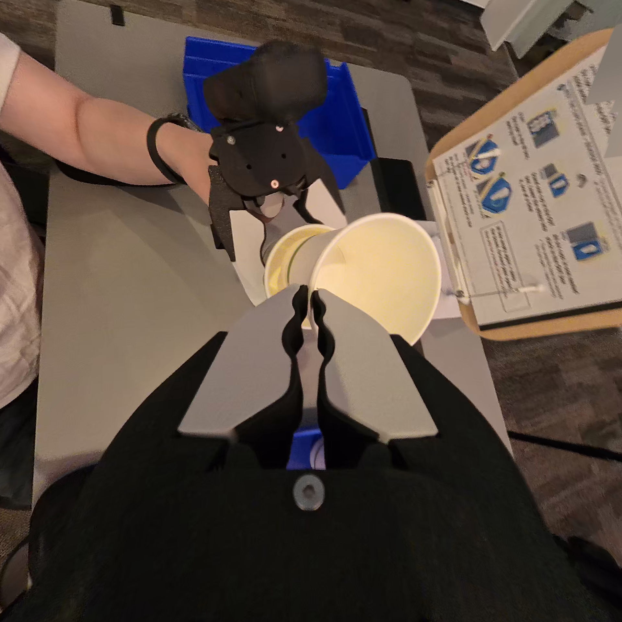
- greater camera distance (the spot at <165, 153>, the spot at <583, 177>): The spot at <583, 177>.
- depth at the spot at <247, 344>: 3.5 inches.
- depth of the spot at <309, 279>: 5.5 inches.
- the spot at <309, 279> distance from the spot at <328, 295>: 1.0 inches.
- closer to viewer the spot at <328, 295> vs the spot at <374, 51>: The spot at <328, 295>.
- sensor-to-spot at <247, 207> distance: 9.9 inches.
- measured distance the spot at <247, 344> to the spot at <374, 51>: 102.7 inches.
